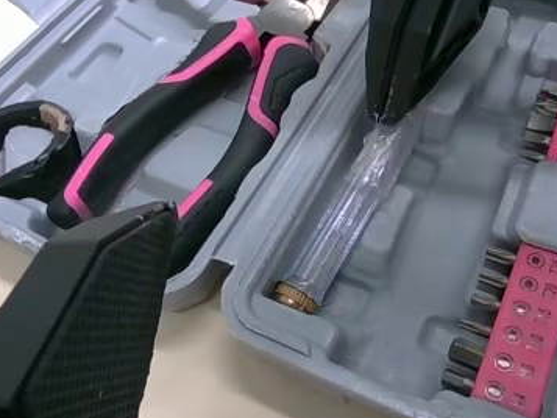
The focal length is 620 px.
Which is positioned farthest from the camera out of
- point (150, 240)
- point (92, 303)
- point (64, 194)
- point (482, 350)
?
point (64, 194)

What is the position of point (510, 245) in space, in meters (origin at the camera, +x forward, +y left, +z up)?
(0.171, -0.067, -0.010)

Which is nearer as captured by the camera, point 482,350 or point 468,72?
point 482,350

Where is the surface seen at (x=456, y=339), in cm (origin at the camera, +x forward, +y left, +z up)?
(15.8, -4.6, -3.4)

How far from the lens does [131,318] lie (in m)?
0.09

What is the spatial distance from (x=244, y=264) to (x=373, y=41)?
79mm

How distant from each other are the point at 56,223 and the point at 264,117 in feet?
0.24

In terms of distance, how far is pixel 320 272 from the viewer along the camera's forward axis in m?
0.18

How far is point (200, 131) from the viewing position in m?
0.22

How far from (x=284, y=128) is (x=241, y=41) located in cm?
4.8

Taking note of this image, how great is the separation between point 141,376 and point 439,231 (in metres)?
0.12

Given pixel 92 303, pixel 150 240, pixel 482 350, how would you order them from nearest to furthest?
pixel 92 303 < pixel 150 240 < pixel 482 350

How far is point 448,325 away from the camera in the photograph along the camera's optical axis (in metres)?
0.17

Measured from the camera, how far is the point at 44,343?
2.52 inches

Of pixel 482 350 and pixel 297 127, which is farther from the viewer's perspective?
pixel 297 127

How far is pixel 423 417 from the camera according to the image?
0.465 ft

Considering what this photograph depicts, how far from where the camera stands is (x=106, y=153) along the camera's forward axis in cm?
20.5

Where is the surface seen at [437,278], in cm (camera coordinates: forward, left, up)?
(17.7, -4.7, -2.0)

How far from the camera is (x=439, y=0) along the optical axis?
0.559 ft

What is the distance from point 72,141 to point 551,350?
0.548 feet

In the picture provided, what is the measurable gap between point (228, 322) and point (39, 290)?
0.318ft

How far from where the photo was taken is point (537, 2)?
242 mm
